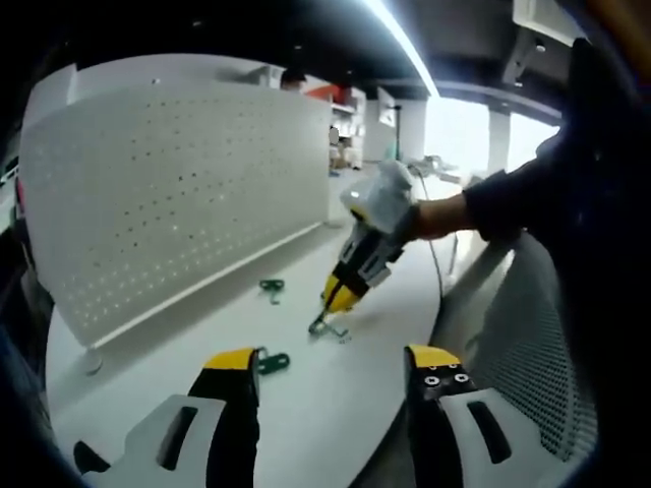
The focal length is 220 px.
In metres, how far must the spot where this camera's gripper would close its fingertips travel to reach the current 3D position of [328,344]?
0.157

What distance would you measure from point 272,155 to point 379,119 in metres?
1.785

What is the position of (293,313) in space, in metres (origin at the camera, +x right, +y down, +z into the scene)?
(-0.053, 0.099, 0.314)

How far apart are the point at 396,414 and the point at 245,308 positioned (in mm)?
264

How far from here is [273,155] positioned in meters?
0.421

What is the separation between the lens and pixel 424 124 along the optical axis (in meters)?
4.341

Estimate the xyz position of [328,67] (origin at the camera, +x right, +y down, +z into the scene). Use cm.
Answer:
(-0.9, -331.1, 294.7)

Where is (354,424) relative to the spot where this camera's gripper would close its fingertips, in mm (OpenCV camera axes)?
(28, 125, 38)

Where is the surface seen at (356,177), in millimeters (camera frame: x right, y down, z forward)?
(209, -529, 1551)

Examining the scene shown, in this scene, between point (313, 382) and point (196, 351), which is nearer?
point (313, 382)

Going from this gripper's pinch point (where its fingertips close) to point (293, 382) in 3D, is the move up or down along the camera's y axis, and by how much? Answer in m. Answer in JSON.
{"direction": "down", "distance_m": 0.101}

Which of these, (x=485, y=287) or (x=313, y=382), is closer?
(x=313, y=382)

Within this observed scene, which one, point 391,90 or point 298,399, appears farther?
point 391,90

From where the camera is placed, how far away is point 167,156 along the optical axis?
240mm

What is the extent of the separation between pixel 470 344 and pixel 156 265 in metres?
0.481

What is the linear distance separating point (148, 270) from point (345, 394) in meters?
0.339

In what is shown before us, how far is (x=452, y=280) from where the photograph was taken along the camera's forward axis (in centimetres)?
38.1

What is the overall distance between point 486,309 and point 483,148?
5417mm

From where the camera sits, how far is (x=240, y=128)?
33.4cm

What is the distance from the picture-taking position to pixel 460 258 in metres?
0.457

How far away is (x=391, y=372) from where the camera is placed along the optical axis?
218 millimetres

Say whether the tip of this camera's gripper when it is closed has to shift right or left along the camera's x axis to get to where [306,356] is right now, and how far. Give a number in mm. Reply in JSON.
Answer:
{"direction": "left", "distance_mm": 25}

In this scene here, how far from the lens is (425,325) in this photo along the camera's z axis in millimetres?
283

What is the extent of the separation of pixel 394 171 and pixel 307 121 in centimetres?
37.2

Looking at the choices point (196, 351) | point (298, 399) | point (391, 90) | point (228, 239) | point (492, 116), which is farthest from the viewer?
point (391, 90)

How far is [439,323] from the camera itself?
290 mm

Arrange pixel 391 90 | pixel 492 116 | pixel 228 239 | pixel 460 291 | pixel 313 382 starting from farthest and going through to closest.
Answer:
pixel 391 90
pixel 492 116
pixel 228 239
pixel 460 291
pixel 313 382
